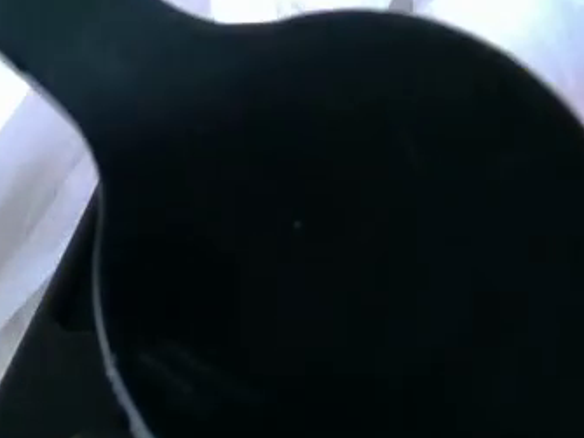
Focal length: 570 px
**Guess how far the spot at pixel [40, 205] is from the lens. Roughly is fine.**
23 cm

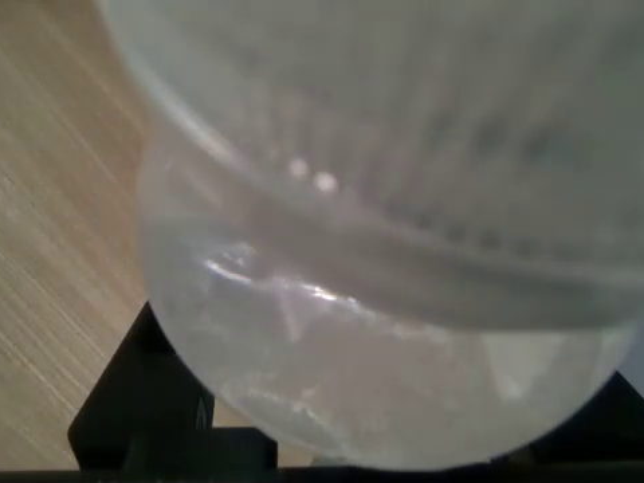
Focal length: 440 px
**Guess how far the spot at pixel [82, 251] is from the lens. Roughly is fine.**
33 cm

